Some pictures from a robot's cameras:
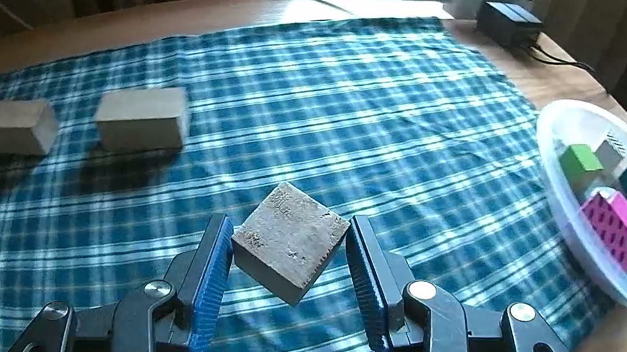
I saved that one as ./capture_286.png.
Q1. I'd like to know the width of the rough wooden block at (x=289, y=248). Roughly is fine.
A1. 3 cm

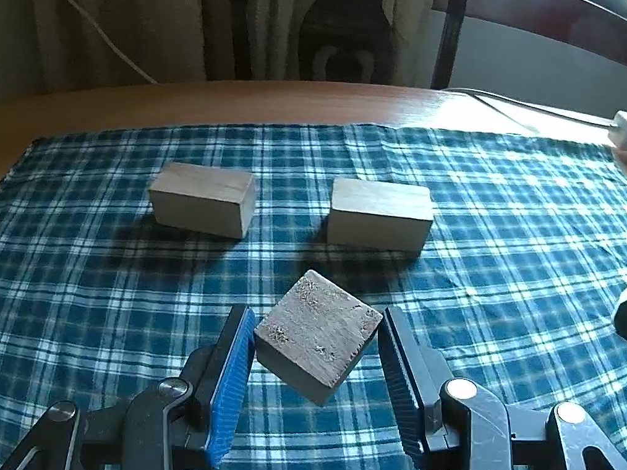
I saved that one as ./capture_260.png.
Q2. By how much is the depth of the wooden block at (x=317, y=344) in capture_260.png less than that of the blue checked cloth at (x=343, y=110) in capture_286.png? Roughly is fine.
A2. 16 cm

